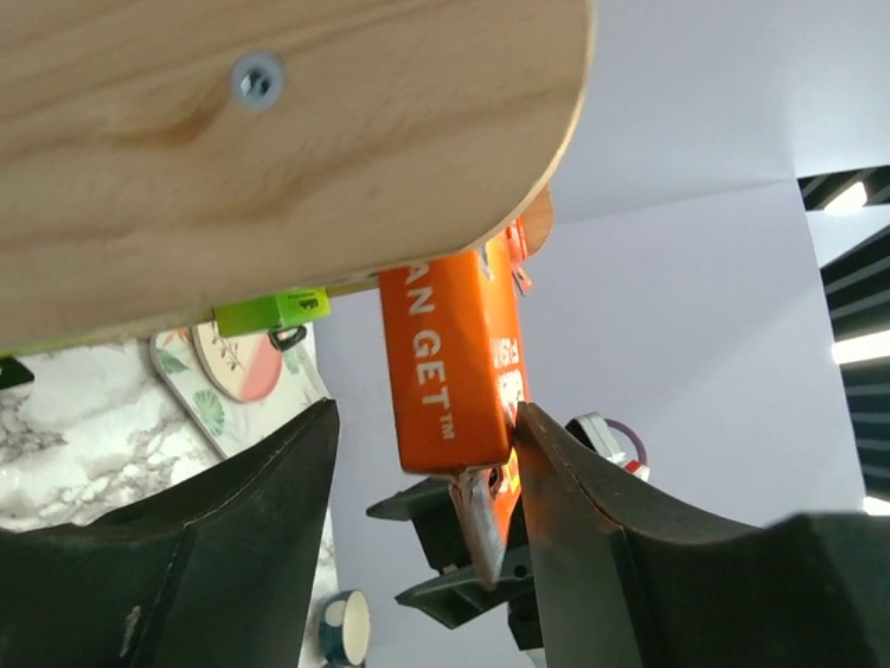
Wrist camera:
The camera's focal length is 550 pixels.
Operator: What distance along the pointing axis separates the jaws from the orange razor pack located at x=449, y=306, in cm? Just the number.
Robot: 0.8
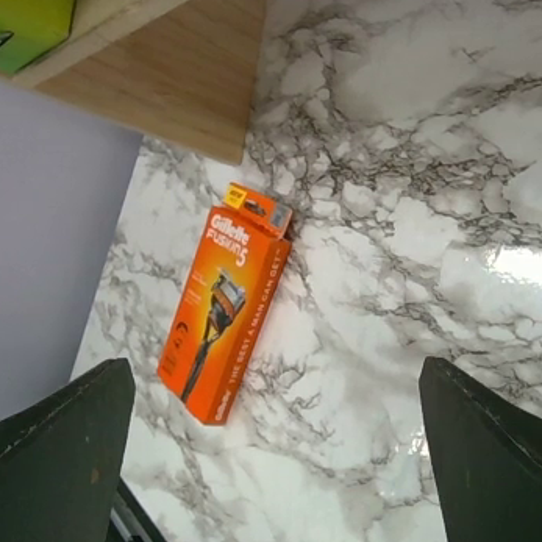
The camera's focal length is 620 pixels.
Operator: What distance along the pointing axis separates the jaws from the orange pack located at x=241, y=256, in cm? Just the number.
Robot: 28.6
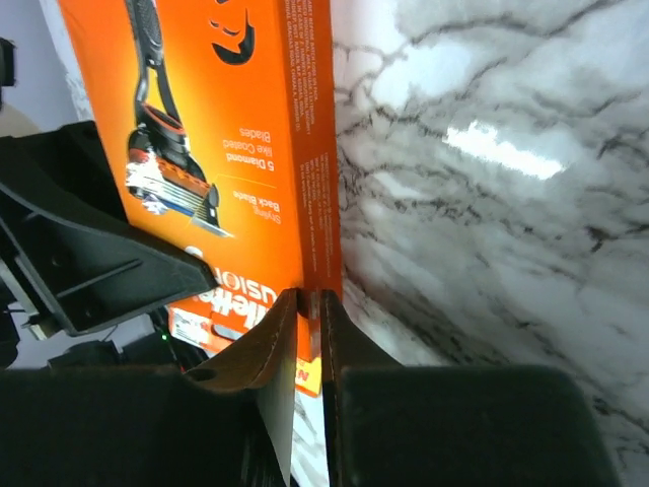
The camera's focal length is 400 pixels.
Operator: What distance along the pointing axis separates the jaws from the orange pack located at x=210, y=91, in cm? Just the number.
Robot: 4.3
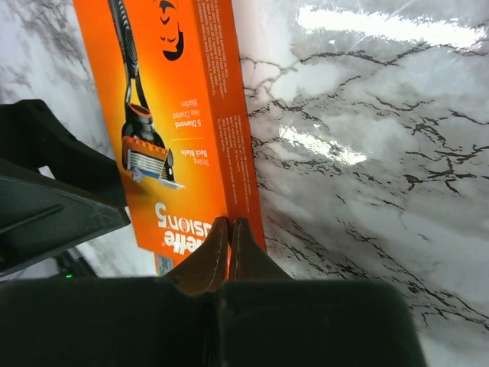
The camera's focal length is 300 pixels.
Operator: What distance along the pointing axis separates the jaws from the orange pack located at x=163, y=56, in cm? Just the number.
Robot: 5.6
